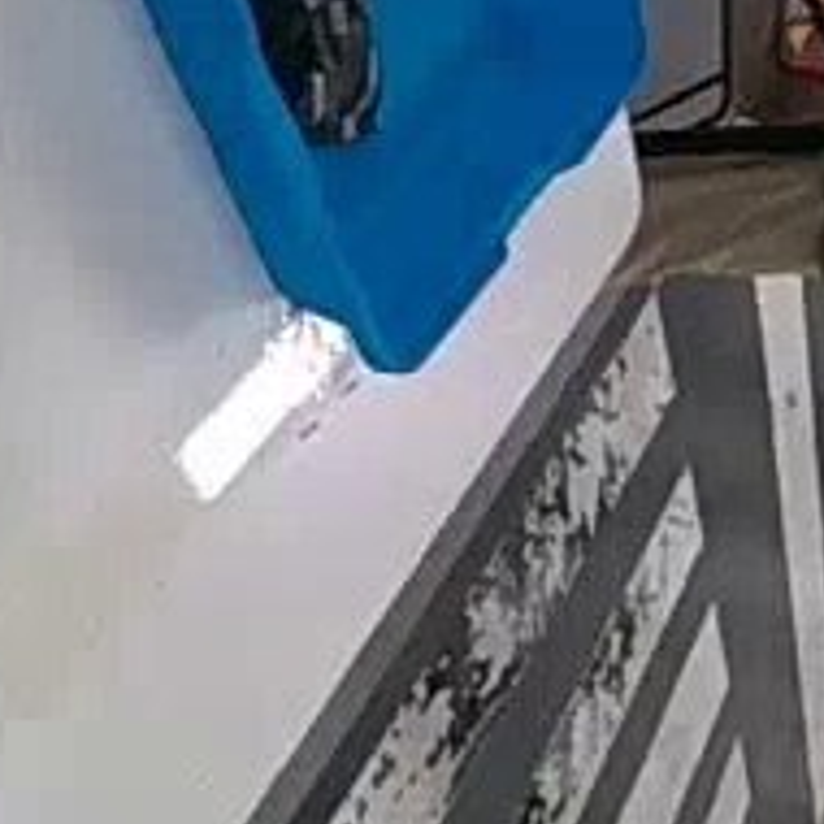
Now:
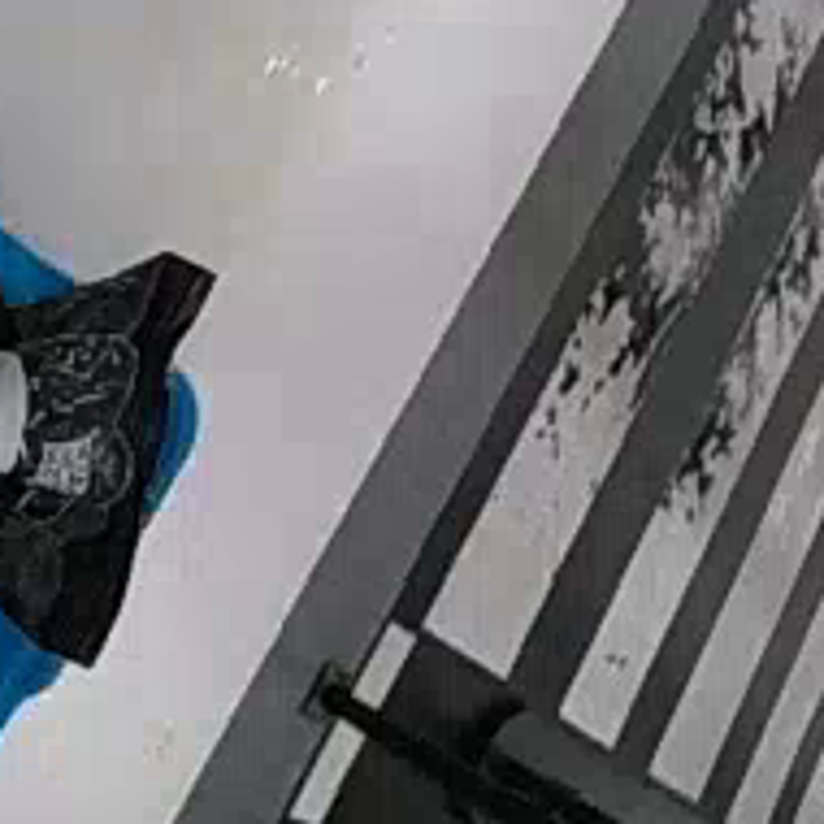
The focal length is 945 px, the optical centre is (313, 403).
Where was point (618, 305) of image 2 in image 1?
[439, 696]
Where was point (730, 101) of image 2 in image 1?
[557, 509]
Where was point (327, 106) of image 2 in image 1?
[114, 644]
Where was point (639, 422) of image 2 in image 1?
[451, 821]
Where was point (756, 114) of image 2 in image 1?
[580, 522]
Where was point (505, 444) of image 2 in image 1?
out of view
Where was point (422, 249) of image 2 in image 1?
[202, 785]
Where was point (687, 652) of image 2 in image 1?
out of view
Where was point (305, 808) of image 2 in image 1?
out of view
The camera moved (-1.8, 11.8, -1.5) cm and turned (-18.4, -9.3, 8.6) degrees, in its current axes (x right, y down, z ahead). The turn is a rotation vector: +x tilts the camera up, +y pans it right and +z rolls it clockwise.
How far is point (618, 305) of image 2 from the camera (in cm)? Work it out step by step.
In image 1: (439, 696)
Lens distortion: small
With the camera's turn undone = (439, 696) rotated by (18.4, 9.3, -8.6) degrees = (612, 356)
Parallax in y = 356 - 305 = 51 px
Pixels from centre = 356 - 403 = -47 px
Depth = (focal length * move down - pixels from centre * move ahead) / parallax = (945 * 11.8 - (-47) * (-1.5)) / 51 = (11151 - 70.5) / 51 = 11080.5 / 51 = 217.3 cm
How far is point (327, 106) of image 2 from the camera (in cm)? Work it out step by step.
In image 1: (114, 644)
Lens distortion: small
With the camera's turn undone = (114, 644) rotated by (18.4, 9.3, -8.6) degrees = (289, 349)
Parallax in y = 349 - 106 = 243 px
Pixels from centre = 349 - 403 = -54 px
Depth = (focal length * move down - pixels from centre * move ahead) / parallax = (945 * 11.8 - (-54) * (-1.5)) / 243 = (11151 - 81) / 243 = 11070 / 243 = 45.6 cm
